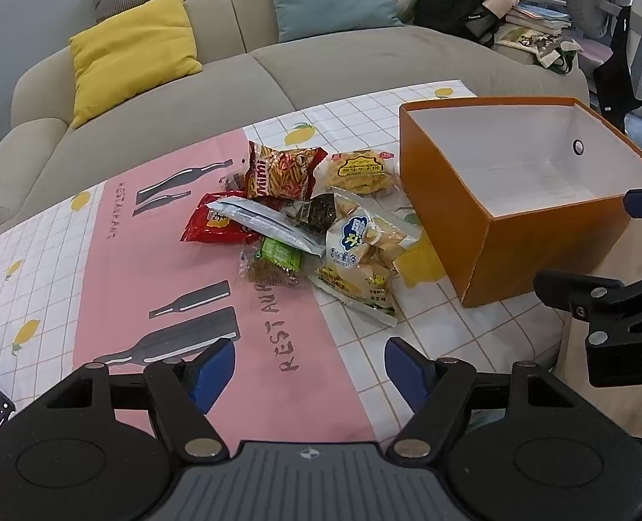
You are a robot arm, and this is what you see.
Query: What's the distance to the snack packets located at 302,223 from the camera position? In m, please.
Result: 0.409
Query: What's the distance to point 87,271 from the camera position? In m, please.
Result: 0.432
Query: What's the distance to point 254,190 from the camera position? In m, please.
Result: 0.420
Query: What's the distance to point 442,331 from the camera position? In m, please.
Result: 0.317
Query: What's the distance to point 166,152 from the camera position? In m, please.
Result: 0.643
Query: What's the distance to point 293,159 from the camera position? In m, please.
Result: 0.398
